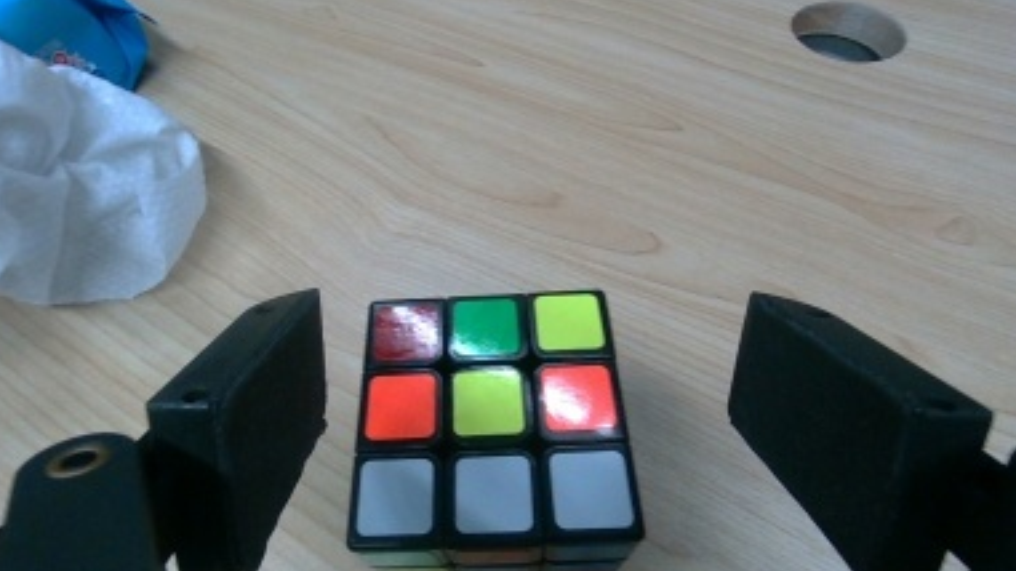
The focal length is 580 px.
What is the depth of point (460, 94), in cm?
26.5
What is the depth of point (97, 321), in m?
0.207
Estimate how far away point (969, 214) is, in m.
0.209
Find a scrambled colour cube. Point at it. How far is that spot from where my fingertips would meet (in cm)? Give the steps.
Where the fingertips would meet: pixel (517, 334), depth ≈ 11.2 cm
Scrambled colour cube: pixel (494, 409), depth ≈ 11.8 cm
Ahead = object depth − fingertip depth = 11.8 − 11.2 = 0.6 cm
Right of the fingertips ≈ -0.4 cm
Down from the fingertips ≈ 1.6 cm
Distance = √(ahead² + right² + down²) = √(0.6² + (-0.4)² + 1.6²) = 1.8 cm
